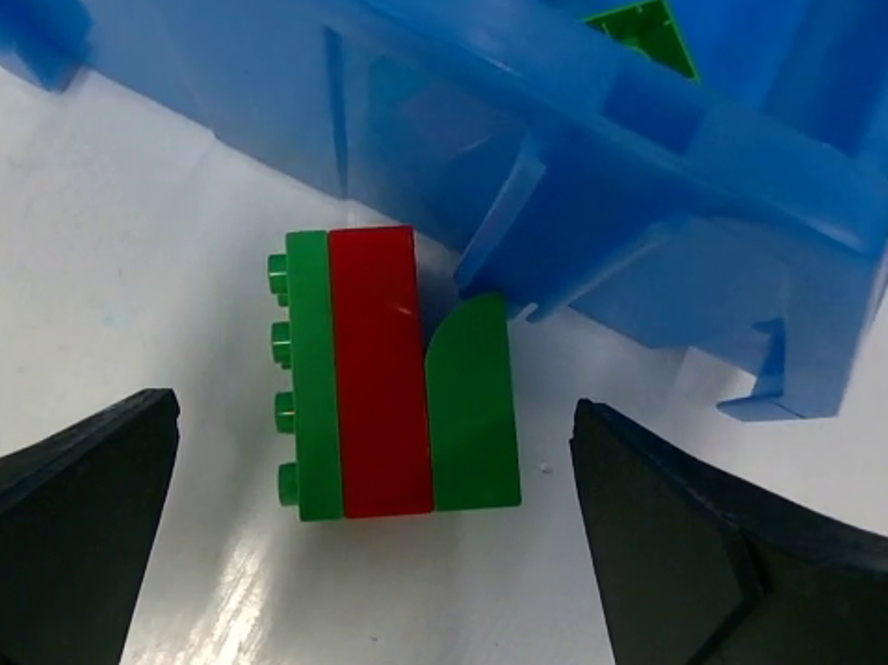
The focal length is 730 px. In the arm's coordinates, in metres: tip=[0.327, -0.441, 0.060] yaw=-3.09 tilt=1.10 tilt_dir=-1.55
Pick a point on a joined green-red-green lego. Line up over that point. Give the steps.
Joined green-red-green lego: pixel (394, 374)
Where the gripper would land: (369, 421)
Error right in the picture ≈ 0.005 m
Error up in the picture ≈ 0.011 m
Picture right, in the arm's axes = (cos(yaw), sin(yaw)) = (cos(-3.09), sin(-3.09)) = (-0.999, -0.052)
Picture up, in the arm's axes = (-sin(yaw), cos(yaw)) = (0.052, -0.999)
Move = error right × picture right + error up × picture up = 0.005 × (-0.999, -0.052) + 0.011 × (0.052, -0.999) = (-0.004, -0.011) m
Goal = tip + move = (0.327, -0.441) + (-0.004, -0.011) = (0.323, -0.452) m
Length of the move = √((-0.004)² + (-0.011)²) = 0.012 m
Already lined up (within 0.02 m)? 0.012 < 0.02, so yes
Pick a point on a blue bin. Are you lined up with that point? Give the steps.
Blue bin: pixel (586, 125)
Where the gripper would land: (369, 421)
Error right in the picture ≈ 0.023 m
Error up in the picture ≈ 0.027 m
Picture right, in the arm's axes = (cos(yaw), sin(yaw)) = (cos(-3.09), sin(-3.09)) = (-0.999, -0.052)
Picture up, in the arm's axes = (-sin(yaw), cos(yaw)) = (0.052, -0.999)
Move = error right × picture right + error up × picture up = 0.023 × (-0.999, -0.052) + 0.027 × (0.052, -0.999) = (-0.022, -0.028) m
Goal = tip + move = (0.327, -0.441) + (-0.022, -0.028) = (0.305, -0.469) m
Length of the move = √((-0.022)² + (-0.028)²) = 0.036 m
Lined up (within 0.02 m)? 0.036 ≥ 0.02, so no
